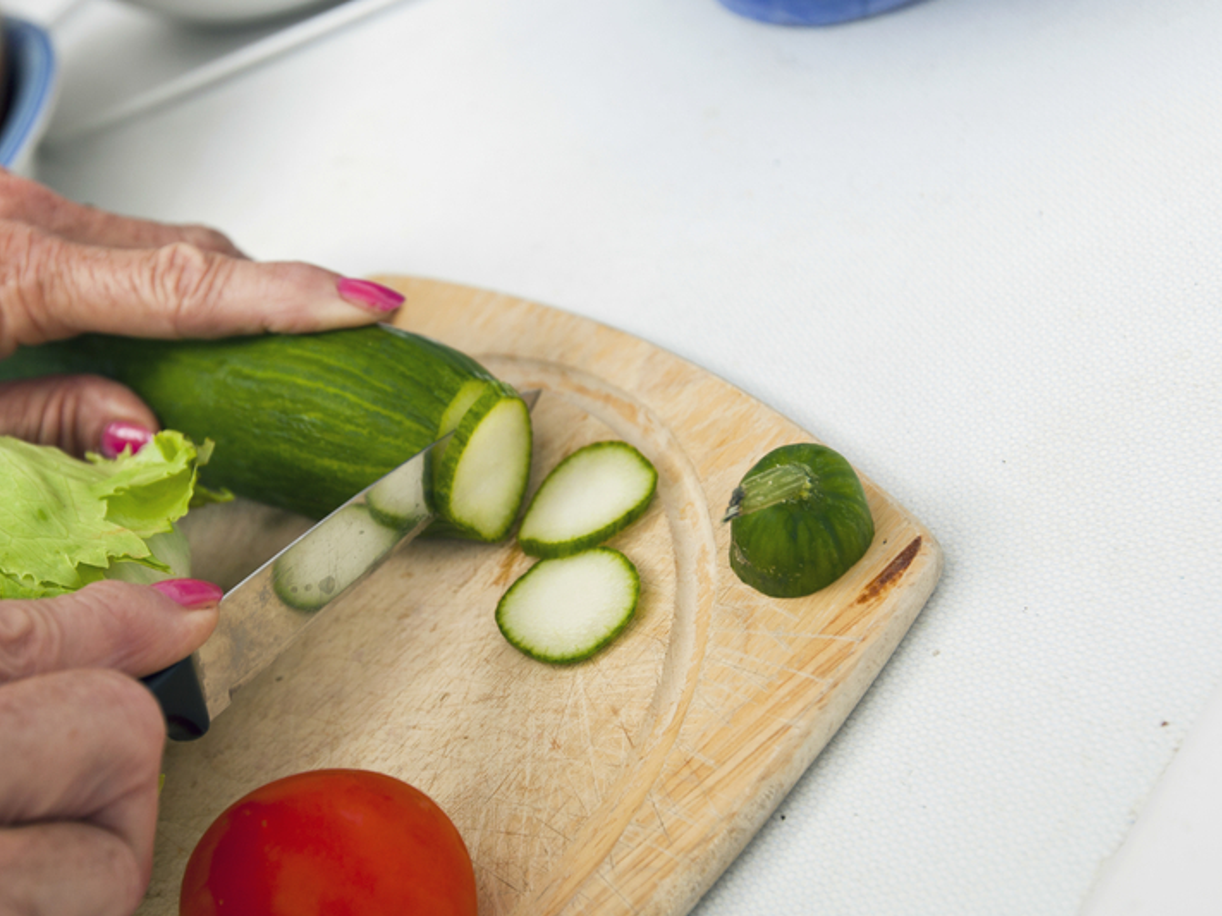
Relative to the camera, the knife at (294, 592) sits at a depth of 14 inches.
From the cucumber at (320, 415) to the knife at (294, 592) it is 2 inches.
